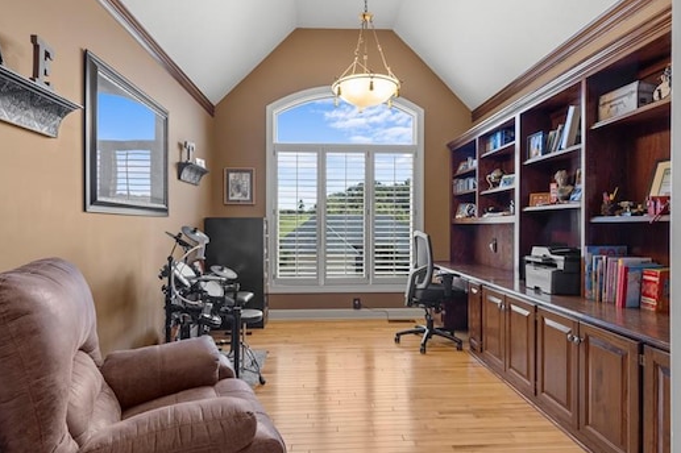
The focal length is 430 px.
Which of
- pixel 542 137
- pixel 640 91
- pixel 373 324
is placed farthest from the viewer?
pixel 373 324

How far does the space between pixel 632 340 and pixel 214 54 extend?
4.17 metres

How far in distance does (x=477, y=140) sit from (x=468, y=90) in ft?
2.93

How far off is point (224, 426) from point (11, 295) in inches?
27.7

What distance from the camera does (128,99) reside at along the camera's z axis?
2941mm

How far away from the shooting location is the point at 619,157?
2.85 m

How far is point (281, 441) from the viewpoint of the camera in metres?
1.43

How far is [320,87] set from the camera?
18.0 ft

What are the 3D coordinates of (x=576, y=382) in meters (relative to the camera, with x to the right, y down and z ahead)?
(1.34, 0.89, 2.43)

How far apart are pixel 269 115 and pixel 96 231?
11.0ft

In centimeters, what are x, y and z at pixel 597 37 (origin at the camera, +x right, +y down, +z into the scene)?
(195, -144, 327)

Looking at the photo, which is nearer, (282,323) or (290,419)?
(290,419)

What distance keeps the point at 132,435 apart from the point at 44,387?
31 centimetres

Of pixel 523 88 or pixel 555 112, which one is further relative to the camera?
pixel 523 88

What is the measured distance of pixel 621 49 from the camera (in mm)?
2495

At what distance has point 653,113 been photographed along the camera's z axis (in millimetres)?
2452

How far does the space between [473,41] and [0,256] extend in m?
4.36

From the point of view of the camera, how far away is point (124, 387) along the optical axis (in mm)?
1852

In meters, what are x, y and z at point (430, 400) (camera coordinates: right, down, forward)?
(0.63, 1.24, 3.02)

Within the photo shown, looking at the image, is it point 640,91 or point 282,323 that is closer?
point 640,91

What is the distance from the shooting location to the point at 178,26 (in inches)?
135

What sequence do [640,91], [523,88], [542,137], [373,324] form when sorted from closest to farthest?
[640,91] < [542,137] < [523,88] < [373,324]

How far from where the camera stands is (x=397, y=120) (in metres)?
5.68
